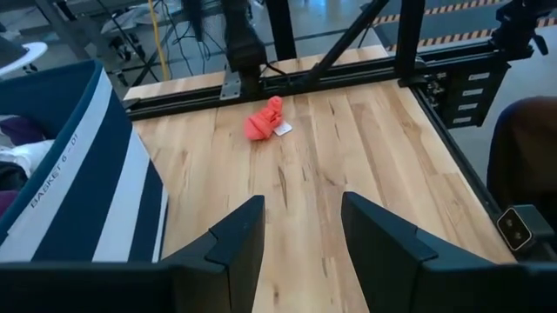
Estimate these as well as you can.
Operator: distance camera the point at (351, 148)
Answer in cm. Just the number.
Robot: 56.5
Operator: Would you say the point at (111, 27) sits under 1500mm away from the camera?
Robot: no
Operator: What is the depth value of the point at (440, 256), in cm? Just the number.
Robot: 6.0
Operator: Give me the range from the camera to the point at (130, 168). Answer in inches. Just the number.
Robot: 16.3
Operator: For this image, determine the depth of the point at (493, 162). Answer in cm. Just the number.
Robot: 75.5
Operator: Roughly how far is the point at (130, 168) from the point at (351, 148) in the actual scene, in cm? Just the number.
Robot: 39.3
